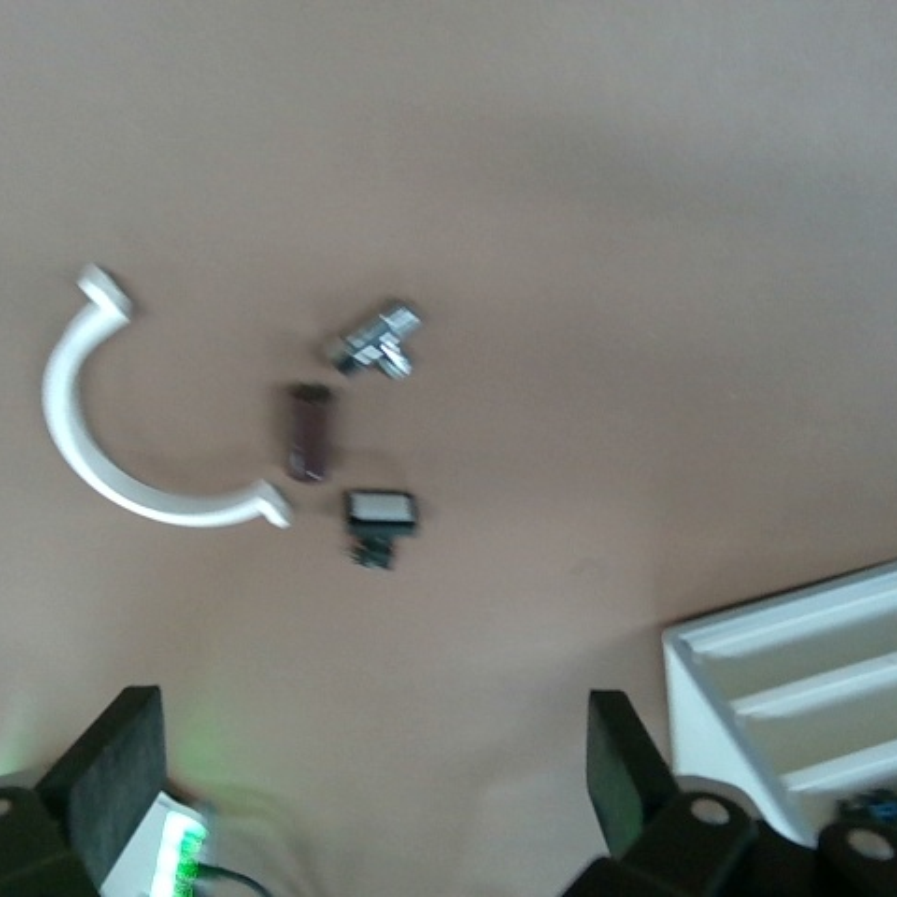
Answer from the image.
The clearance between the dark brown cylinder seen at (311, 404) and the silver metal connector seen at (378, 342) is 1.8 centimeters.
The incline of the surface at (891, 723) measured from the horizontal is 90°.
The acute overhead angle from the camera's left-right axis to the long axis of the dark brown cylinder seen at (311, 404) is 84°.
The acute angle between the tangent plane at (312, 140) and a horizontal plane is 0°.
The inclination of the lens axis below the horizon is 59°.
